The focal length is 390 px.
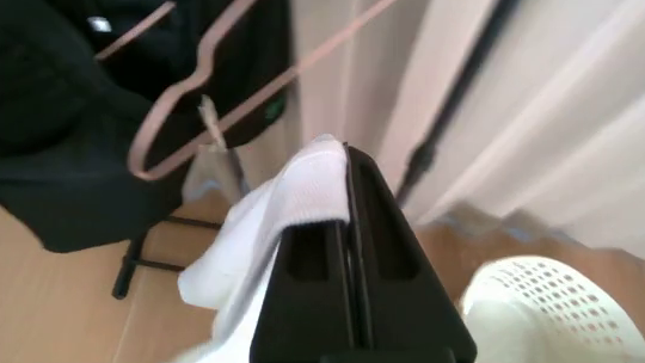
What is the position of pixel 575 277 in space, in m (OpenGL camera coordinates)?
(0.651, -0.248, -1.024)

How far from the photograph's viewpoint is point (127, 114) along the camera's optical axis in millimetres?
391

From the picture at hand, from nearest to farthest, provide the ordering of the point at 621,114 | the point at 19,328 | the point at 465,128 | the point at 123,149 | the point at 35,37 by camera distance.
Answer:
the point at 35,37 → the point at 123,149 → the point at 621,114 → the point at 465,128 → the point at 19,328

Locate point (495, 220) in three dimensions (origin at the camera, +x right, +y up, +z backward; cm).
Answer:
(52.9, -12.0, -121.3)

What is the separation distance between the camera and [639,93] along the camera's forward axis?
0.64 meters

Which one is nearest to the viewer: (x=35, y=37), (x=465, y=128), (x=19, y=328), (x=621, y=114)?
(x=35, y=37)

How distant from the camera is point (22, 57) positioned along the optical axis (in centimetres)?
32.4

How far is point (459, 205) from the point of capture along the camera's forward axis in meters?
1.27

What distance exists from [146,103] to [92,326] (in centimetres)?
111.9

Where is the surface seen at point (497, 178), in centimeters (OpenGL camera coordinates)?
(46.6, 0.7, -105.2)

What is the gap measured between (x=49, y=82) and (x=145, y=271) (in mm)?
1086

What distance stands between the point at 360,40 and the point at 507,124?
0.33 metres

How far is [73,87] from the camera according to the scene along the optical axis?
35.5cm

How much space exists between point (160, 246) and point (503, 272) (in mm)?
1090

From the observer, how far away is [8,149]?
355 millimetres

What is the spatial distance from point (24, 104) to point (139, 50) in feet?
0.46

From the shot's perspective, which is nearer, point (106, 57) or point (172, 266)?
point (106, 57)

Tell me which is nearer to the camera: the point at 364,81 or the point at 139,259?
the point at 364,81

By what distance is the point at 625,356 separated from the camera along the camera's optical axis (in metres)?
0.96

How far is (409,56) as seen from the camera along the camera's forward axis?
2.102 ft

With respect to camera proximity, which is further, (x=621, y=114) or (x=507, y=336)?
(x=507, y=336)

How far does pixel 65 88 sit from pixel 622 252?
165.4 centimetres

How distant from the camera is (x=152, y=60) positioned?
0.46 m
